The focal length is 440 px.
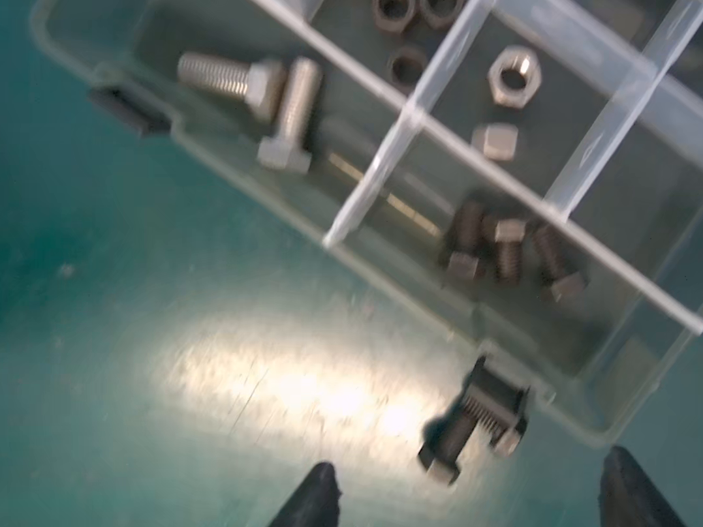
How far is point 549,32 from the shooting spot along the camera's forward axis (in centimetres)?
17.6

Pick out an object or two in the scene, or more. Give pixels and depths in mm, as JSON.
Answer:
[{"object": "silver nut", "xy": [514, 77], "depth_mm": 200}]

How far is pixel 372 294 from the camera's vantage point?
23.6cm

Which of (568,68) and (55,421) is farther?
(55,421)

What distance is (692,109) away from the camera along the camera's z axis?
144 millimetres

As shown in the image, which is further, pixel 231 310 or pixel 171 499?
pixel 171 499

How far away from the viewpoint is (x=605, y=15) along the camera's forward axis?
188 mm

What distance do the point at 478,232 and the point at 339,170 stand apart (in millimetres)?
77

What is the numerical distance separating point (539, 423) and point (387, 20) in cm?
20.8

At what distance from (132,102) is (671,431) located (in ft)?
0.970

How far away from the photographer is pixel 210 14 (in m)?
0.234

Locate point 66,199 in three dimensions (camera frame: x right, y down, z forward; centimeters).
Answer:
(-14.5, -3.2, 26.8)

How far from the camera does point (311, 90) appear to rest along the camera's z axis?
0.219m

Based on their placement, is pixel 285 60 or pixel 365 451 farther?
pixel 365 451

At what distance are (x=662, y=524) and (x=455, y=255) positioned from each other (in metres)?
0.154

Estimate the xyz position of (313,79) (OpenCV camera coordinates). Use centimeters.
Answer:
(-1.6, -8.3, 21.9)

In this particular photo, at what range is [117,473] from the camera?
0.944 ft

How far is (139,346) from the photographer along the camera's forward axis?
0.893 feet
